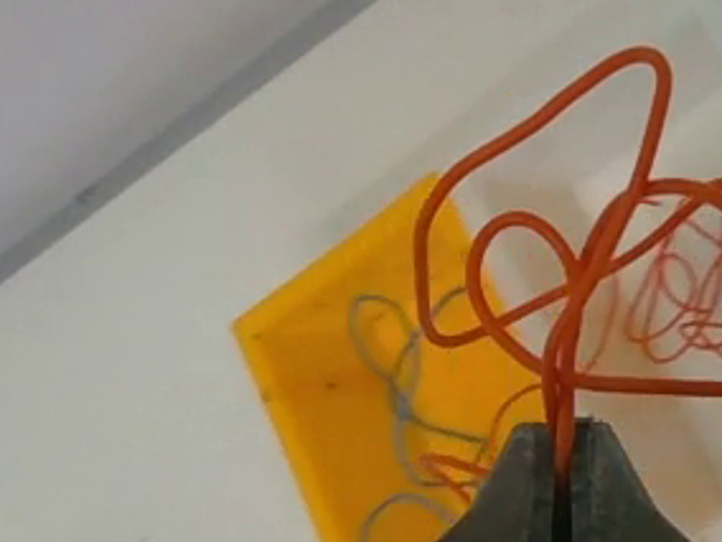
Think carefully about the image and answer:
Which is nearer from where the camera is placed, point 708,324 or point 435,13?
point 708,324

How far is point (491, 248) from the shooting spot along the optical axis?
18.29 inches

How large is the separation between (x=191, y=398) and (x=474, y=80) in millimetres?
232

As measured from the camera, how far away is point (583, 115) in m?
0.453

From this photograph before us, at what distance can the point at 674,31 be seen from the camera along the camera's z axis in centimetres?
42.6

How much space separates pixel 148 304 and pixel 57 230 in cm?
9.1

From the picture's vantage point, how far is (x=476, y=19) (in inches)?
19.23

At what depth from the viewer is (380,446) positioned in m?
0.476

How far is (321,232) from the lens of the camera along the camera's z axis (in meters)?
0.543

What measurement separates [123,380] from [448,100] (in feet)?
0.835

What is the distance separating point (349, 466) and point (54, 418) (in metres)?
0.271

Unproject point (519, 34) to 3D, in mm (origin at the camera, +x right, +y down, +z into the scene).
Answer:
(70, -102, 473)

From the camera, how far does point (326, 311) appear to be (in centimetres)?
46.6

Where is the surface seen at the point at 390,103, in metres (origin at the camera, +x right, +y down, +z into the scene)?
(0.016, -0.077, 0.518)

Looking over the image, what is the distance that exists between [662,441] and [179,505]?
11.41 inches

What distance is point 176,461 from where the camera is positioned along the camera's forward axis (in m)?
0.607

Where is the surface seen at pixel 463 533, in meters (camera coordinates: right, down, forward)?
(0.010, 0.024, 0.101)

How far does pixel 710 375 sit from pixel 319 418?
0.527 feet

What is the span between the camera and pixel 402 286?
0.477m
